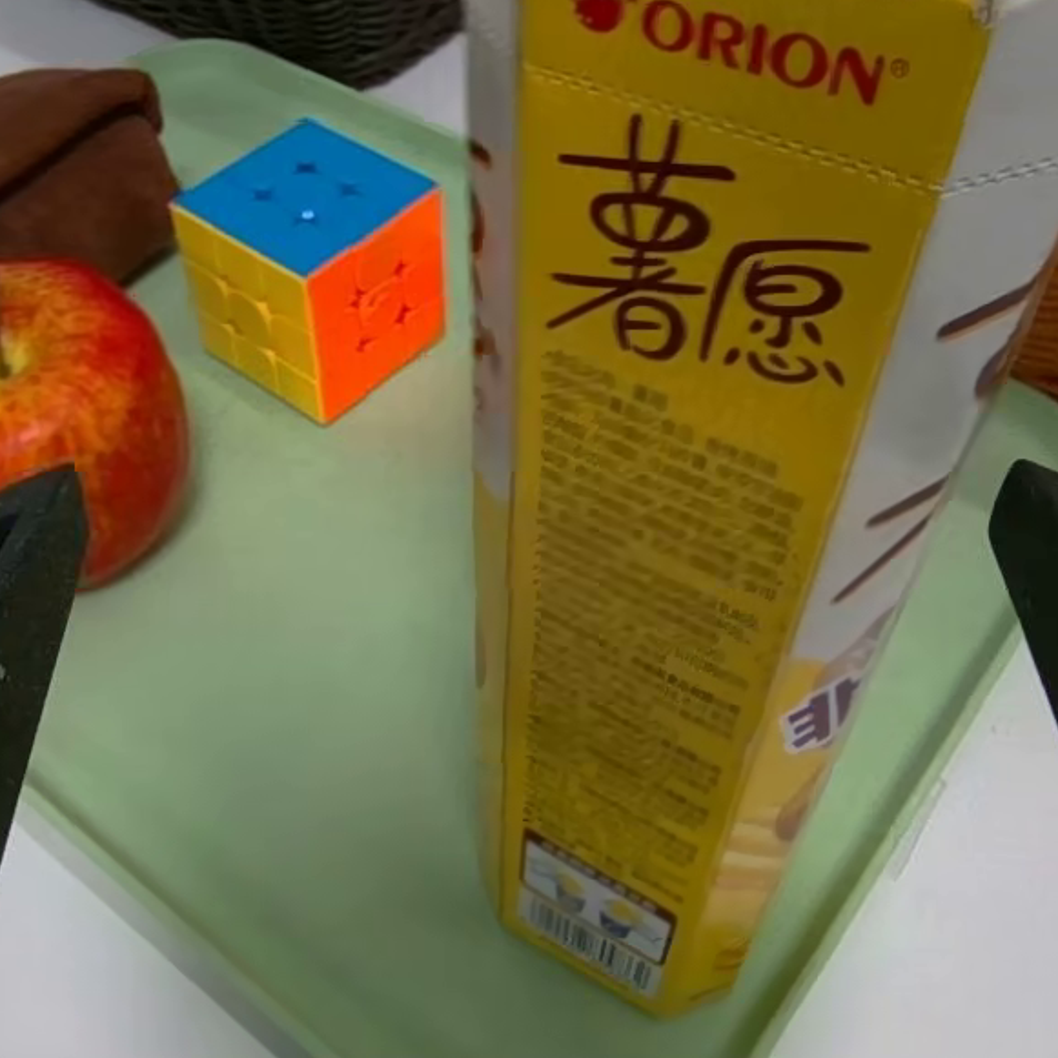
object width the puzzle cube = 84 millimetres.
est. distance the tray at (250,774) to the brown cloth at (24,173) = 193 millimetres.
